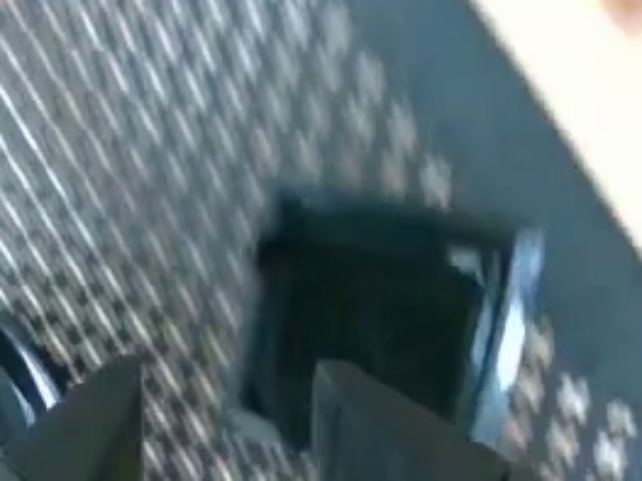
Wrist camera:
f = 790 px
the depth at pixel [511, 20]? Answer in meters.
0.349 meters.

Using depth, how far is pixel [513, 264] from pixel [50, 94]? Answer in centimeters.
13.3 centimeters.

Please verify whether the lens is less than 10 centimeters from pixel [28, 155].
No.

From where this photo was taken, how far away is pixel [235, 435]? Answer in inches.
8.5 inches.

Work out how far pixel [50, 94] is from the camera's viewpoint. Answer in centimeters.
21.8 centimeters.

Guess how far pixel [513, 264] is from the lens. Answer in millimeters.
207 millimeters.

